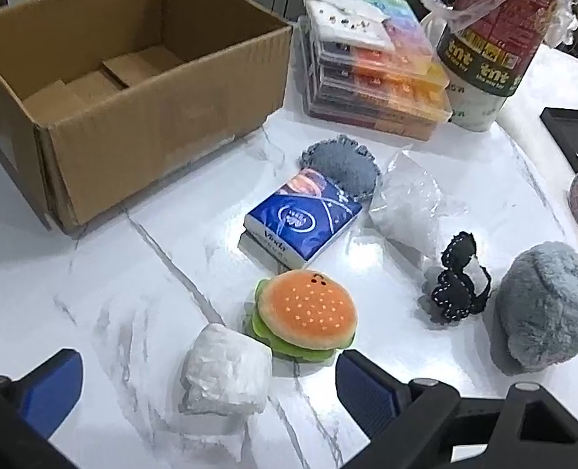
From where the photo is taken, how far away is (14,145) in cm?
25.6

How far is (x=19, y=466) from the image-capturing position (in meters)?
0.06

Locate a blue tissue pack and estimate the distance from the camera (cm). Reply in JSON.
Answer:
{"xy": [304, 219], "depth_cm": 31.3}

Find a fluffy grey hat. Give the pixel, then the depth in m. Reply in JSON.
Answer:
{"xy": [551, 317], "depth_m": 0.273}

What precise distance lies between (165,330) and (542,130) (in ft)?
3.55

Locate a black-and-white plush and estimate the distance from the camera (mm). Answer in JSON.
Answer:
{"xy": [456, 288], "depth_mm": 313}

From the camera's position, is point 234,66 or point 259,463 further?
point 234,66

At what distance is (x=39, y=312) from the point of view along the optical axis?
253mm

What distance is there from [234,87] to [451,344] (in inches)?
9.16

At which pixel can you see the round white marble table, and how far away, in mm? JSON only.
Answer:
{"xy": [101, 278], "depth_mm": 277}

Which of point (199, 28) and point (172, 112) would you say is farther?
point (199, 28)

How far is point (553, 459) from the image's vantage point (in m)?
0.06

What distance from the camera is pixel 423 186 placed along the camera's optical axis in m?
0.34

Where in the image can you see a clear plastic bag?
[406, 202]

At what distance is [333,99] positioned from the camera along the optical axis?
40.7 centimetres

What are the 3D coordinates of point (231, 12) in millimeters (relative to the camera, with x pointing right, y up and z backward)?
(-42, 183, -353)

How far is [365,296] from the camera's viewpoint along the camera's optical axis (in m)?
0.32

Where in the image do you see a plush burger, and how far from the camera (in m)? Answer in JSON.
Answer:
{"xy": [306, 317], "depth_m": 0.259}

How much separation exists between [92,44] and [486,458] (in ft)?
1.36

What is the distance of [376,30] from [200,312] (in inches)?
12.52

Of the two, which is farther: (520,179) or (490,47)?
(520,179)

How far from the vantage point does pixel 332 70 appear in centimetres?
40.1

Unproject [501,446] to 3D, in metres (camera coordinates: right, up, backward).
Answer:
(0.039, -0.036, -0.070)
